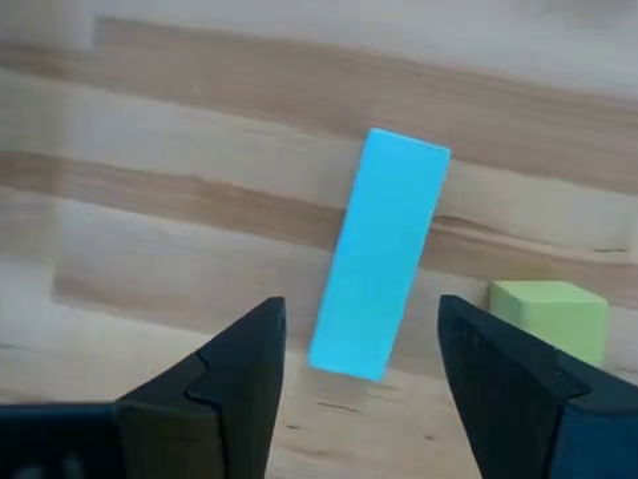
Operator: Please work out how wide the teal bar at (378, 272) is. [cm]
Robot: 3.1 centimetres.
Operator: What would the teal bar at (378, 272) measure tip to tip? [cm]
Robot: 9.1 centimetres.
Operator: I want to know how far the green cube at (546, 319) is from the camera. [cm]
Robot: 14.7 centimetres.
